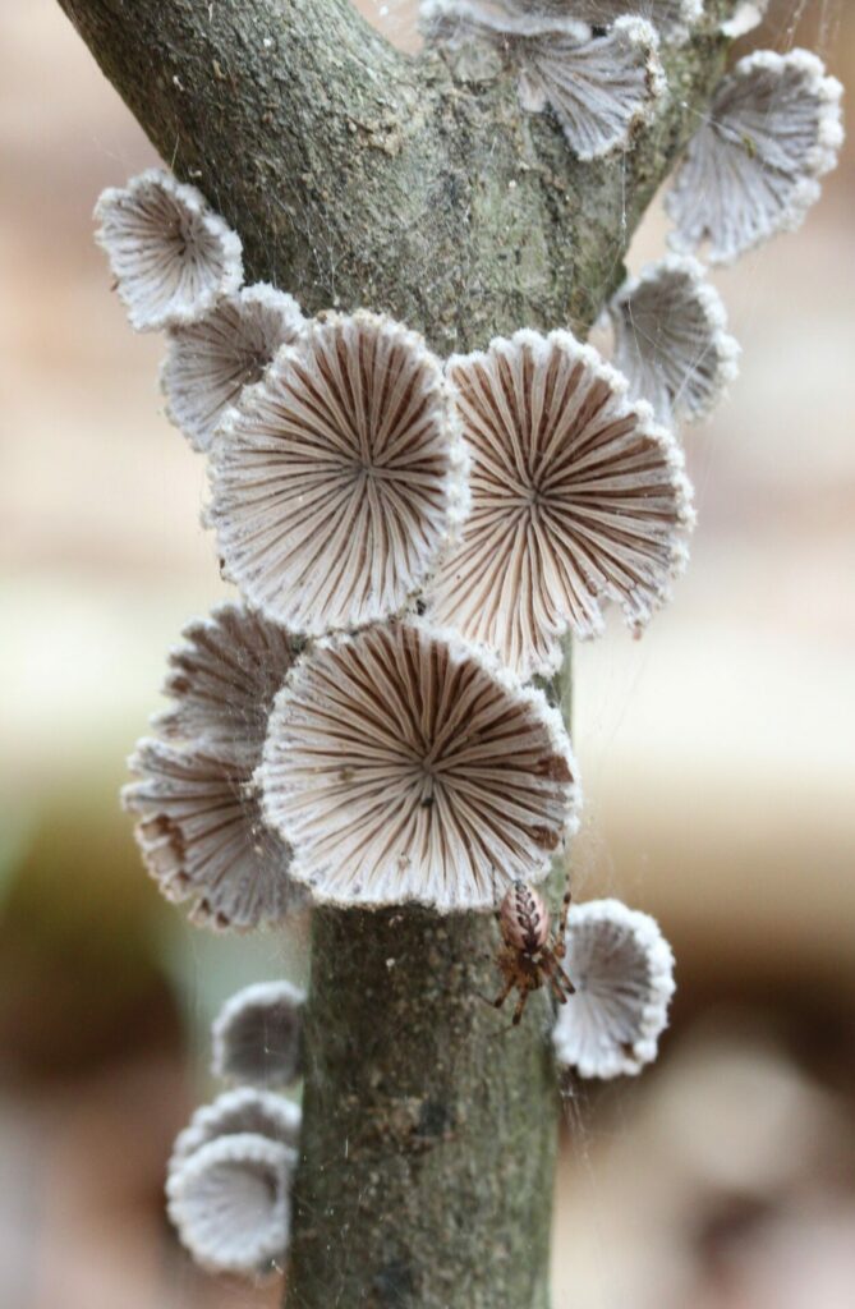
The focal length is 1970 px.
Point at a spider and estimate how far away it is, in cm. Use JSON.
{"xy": [531, 947], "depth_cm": 10.7}
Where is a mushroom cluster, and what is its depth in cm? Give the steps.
Pixel: (243, 1139)
Edges: (221, 1270), (269, 982)
Size in pixels = √((269 - 221)² + (1270 - 982)²) = 292 px
Actual size ≈ 1.9 cm
Distance = focal length · actual size / size in pixels = 1970 · 1.9 / 292 = 12.8 cm
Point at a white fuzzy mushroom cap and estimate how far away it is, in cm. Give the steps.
Pixel: (559, 500)
Edges: (551, 670), (565, 333)
Size in pixels = √((565 - 551)² + (670 - 333)²) = 337 px
Actual size ≈ 1.7 cm
Distance = focal length · actual size / size in pixels = 1970 · 1.7 / 337 = 9.9 cm
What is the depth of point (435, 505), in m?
0.097
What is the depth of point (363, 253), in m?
0.107
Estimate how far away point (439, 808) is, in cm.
10.2
